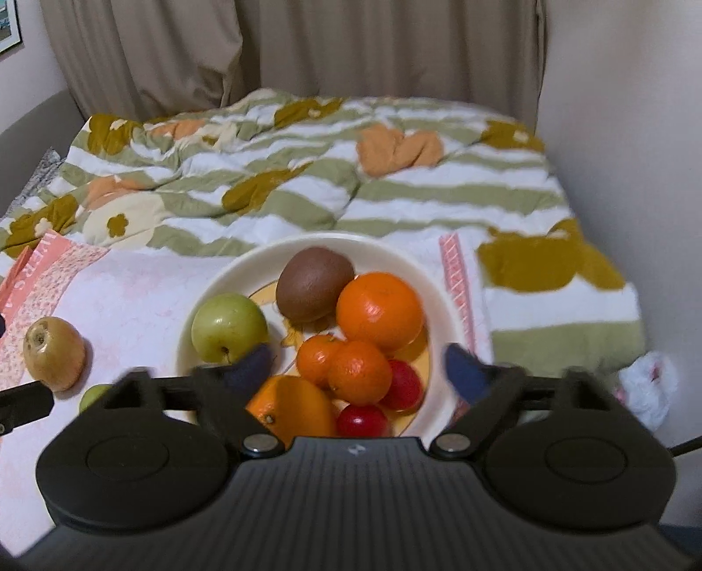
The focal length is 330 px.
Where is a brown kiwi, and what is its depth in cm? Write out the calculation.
Pixel: (313, 280)
Opposite edges: (290, 320), (332, 251)
Apparent size = √((332 − 290)² + (320 − 251)²) = 81 px
True size ≈ 5.8 cm
Depth = focal length × true size ÷ apparent size = 330 × 5.8 ÷ 81 = 23.6 cm
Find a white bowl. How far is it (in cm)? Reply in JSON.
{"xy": [257, 268], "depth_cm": 26.1}
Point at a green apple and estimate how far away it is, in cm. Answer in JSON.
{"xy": [230, 324], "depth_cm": 19.2}
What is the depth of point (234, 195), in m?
0.68
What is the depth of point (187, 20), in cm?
83.1
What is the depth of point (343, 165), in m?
0.67
